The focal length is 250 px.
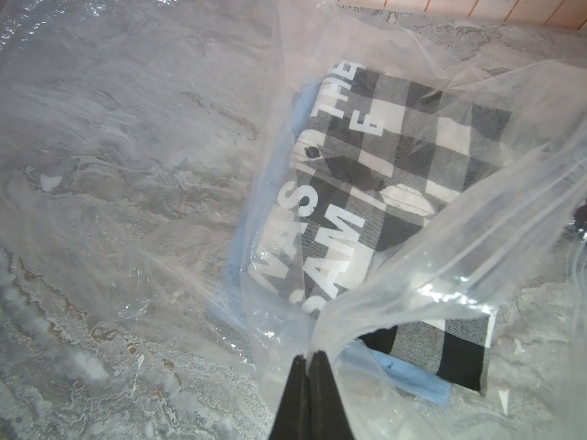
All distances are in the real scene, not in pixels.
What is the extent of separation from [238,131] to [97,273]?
192 millimetres

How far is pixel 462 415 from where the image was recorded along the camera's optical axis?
0.20 m

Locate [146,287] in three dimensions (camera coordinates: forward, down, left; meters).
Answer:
(0.236, 0.059, 0.135)

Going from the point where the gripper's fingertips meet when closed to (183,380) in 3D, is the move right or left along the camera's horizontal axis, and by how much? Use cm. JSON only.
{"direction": "left", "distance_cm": 9.8}

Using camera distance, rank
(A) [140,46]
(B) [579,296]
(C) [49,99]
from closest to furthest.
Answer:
(B) [579,296], (C) [49,99], (A) [140,46]

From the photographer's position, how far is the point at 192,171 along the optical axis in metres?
0.28

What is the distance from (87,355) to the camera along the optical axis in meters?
0.22

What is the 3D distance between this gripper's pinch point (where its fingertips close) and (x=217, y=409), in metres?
0.16

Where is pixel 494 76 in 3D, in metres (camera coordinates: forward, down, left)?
(0.325, -0.186, -0.278)

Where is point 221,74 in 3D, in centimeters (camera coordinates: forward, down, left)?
(32.1, -17.1, 9.0)

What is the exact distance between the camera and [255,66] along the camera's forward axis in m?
0.33

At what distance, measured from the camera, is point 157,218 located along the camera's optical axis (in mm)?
259

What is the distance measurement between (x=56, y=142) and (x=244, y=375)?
0.30 metres

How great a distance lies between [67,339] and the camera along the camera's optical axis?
223 millimetres

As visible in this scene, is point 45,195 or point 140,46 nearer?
point 45,195

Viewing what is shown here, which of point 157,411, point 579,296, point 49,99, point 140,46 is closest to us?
point 157,411

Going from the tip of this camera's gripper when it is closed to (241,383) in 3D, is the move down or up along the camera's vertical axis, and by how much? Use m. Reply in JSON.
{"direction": "down", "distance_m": 0.079}

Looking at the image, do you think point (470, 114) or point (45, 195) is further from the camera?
point (470, 114)

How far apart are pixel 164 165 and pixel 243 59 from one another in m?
0.17

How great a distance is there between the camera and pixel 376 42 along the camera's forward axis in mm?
343

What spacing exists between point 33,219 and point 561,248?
0.55 meters

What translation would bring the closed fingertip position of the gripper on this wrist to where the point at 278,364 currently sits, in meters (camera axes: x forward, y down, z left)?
(0.119, 0.065, 0.019)

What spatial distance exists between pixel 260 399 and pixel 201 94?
0.31 meters

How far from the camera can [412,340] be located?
0.21 metres

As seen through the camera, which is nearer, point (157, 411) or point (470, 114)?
point (157, 411)

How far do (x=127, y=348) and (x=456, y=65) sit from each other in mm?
493

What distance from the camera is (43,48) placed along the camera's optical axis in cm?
32.9
